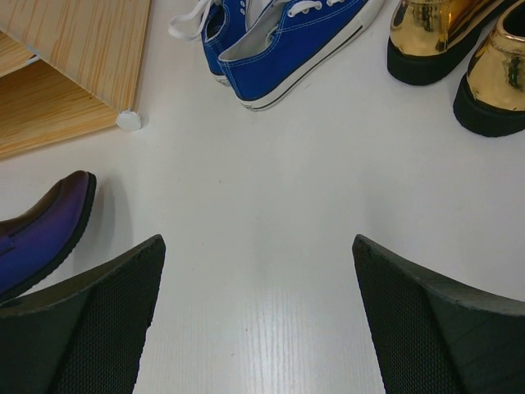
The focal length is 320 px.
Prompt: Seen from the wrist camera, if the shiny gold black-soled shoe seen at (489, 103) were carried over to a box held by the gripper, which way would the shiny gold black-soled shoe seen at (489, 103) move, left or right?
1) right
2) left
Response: 2

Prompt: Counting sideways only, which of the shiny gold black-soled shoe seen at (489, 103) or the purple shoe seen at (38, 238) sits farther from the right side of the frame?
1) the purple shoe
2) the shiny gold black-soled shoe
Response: 1

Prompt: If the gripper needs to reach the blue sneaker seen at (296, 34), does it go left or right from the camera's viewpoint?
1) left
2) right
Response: 2

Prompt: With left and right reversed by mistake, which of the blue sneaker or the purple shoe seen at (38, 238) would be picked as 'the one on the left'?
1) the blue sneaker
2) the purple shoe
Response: 1

